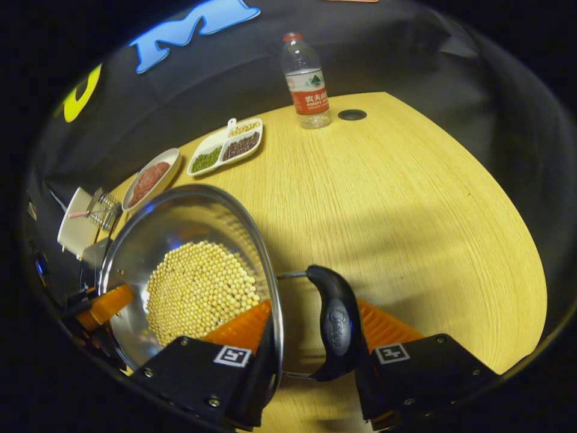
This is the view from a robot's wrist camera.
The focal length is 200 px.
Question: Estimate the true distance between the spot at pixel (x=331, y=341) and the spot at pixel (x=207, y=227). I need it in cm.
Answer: 18.3 cm.

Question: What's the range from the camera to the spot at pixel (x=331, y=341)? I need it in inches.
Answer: 3.2 in.

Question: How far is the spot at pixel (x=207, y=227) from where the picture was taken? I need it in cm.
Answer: 20.9 cm.

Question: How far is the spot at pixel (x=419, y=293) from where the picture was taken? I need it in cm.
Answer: 11.8 cm.

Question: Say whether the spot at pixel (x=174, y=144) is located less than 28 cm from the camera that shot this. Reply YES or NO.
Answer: NO.

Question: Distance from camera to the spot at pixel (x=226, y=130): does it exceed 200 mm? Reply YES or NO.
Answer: YES.

